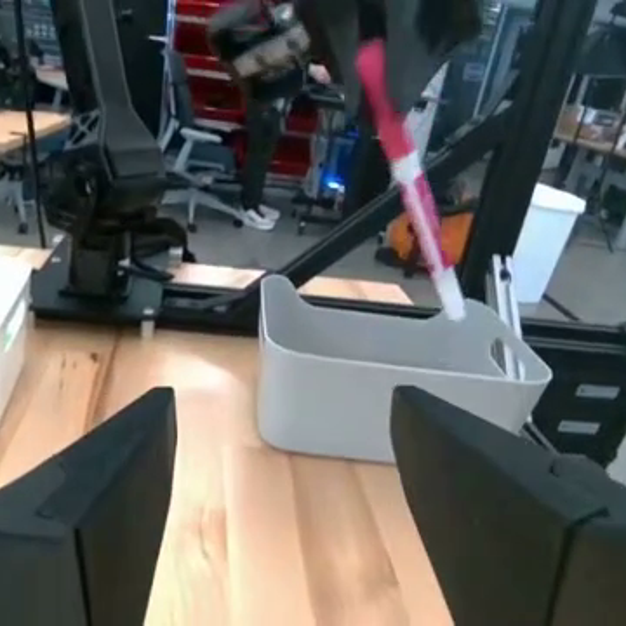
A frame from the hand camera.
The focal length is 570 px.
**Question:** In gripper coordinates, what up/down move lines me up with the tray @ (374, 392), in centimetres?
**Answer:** down by 11.3

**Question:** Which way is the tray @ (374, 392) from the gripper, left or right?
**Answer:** right

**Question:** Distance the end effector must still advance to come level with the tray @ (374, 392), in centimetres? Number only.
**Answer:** 22.9

